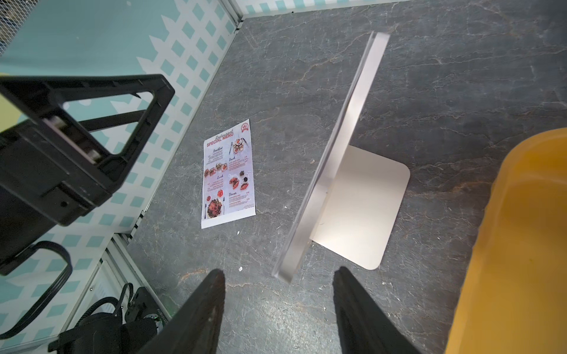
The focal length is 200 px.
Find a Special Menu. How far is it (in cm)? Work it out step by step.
Pixel: (228, 174)
Endpoints: (223, 131), (228, 221)
Size in the image = sqrt((228 - 223)**2 + (221 - 131)**2) = 90 px
Actual size ~ 20.6 cm
Depth = focal length * actual size / size in the image = 200 * 20.6 / 90 = 45.8 cm
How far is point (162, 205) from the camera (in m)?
0.511
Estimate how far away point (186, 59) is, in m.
0.587
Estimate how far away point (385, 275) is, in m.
0.263
